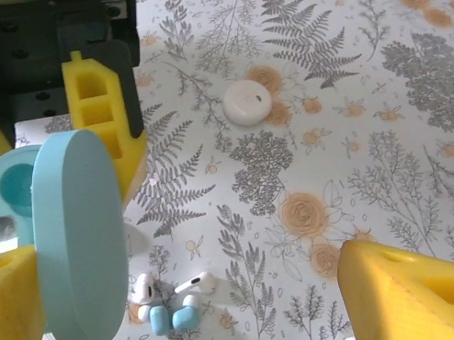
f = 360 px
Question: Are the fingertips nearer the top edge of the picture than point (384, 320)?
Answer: yes

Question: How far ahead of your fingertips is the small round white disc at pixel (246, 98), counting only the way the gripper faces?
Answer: 263 millimetres

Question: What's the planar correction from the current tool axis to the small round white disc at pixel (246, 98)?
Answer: 54 millimetres to the right, 56 millimetres down

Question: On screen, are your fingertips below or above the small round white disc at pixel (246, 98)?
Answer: below

